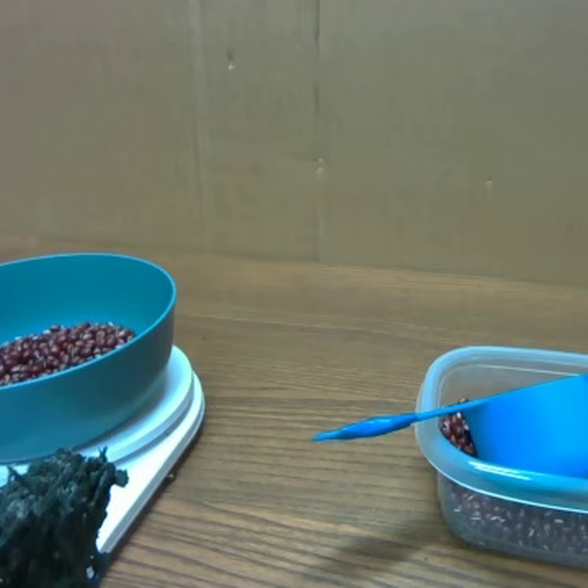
### I'm aiming for the bowl at 7,423: left or right from here?
(A) right (B) left
B

### How much lateral travel brings the tool tip in line with the small blue scoop?
(A) right by 8.7 centimetres (B) left by 8.7 centimetres
A

### how much further forward from the gripper tips to the bowl at 7,423
(A) 13.4 centimetres (B) 6.2 centimetres (C) 2.9 centimetres
A

